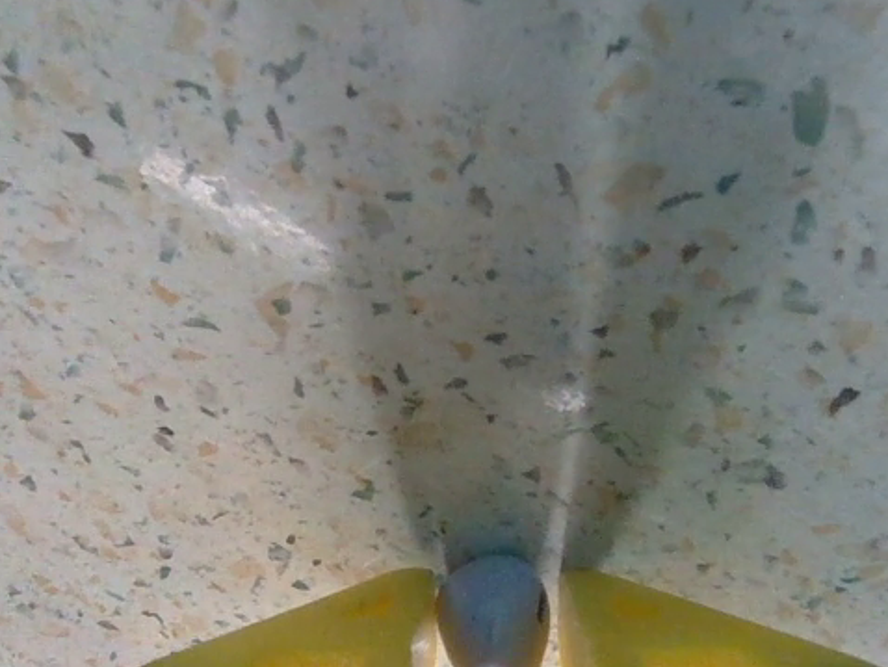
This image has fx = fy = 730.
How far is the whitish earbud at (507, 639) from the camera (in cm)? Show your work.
Real size ≈ 1.2 cm
Endpoints: (443, 639), (547, 639)
Apparent size = 547 - 443 = 104 px
Depth = focal length * real size / apparent size = 730 * 1.2 / 104 = 8.4 cm
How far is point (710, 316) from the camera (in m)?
0.069
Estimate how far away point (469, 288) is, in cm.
7.0
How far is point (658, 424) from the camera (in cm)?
7.6
